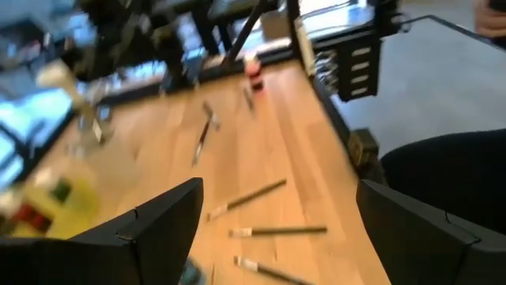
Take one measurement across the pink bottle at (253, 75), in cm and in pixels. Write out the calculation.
Physical span ≈ 9.7 cm
Edges: (250, 53), (256, 93)
Span in pixels = sqrt((256 - 250)^2 + (93 - 53)^2) = 40 px
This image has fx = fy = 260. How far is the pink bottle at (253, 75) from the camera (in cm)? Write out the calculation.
Depth = focal length * physical span / span in pixels = 260 * 9.7 / 40 = 63.0 cm
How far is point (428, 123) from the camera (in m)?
1.640
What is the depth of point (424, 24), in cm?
264.1
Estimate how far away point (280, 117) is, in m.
0.560
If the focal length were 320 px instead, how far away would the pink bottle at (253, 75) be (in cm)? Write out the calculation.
Depth = focal length * physical span / span in pixels = 320 * 9.7 / 40 = 77.6 cm
